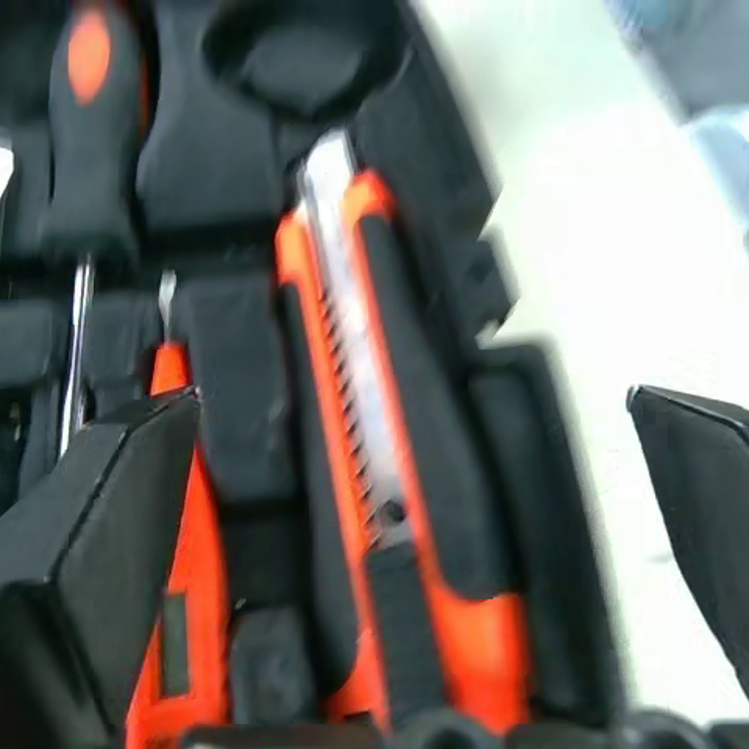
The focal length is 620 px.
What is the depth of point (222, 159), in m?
0.154
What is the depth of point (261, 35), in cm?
17.9
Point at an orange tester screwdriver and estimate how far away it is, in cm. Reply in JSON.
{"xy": [183, 690], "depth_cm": 10.4}
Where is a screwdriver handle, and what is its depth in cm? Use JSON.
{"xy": [95, 78], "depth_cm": 16.1}
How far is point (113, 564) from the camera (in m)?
0.067
